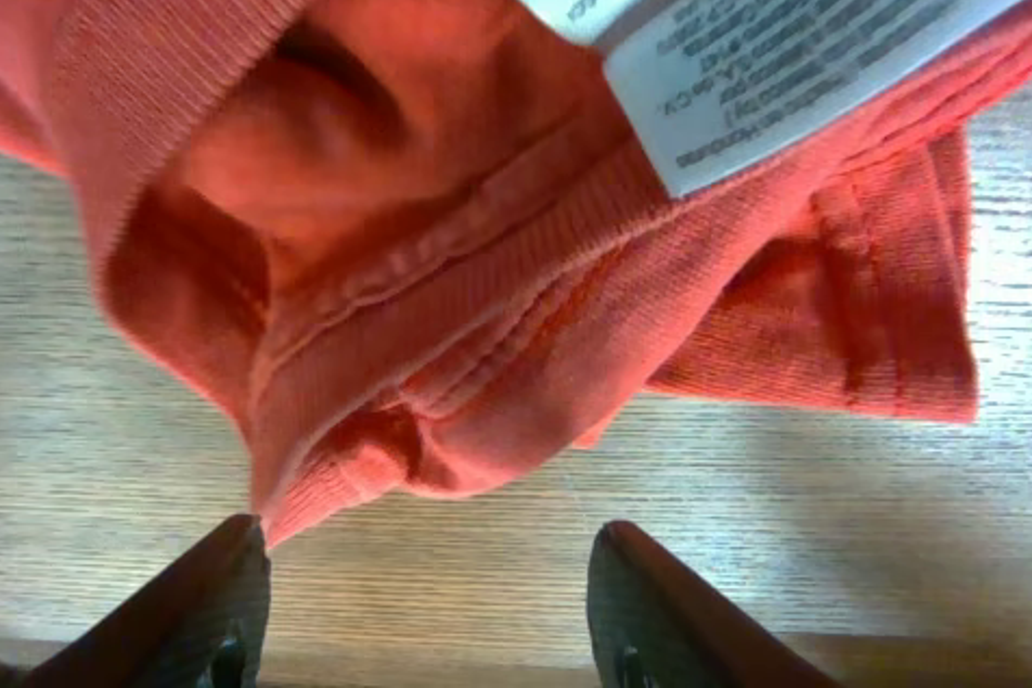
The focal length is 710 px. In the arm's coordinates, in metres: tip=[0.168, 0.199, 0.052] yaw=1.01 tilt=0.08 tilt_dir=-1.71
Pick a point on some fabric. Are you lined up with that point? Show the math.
Fabric: at (402, 257)
Where the gripper would land: (435, 462)
Error right in the image ~ -0.005 m
Error up in the image ~ 0.035 m
Image right, in the arm's axes = (cos(yaw), sin(yaw)) = (cos(1.01), sin(1.01)) = (0.532, 0.847)
Image up, in the arm's axes = (-sin(yaw), cos(yaw)) = (-0.847, 0.532)
Move = error right * image right + error up * image up = -0.005 * (0.532, 0.847) + 0.035 * (-0.847, 0.532) = (-0.032, 0.014) m
Goal = tip + move = (0.168, 0.199) + (-0.032, 0.014) = (0.136, 0.213) m
Length of the move = sqrt((-0.032)**2 + 0.014**2) = 0.035 m
Lined up (within 0.02 m)? 0.035 >= 0.02, so no
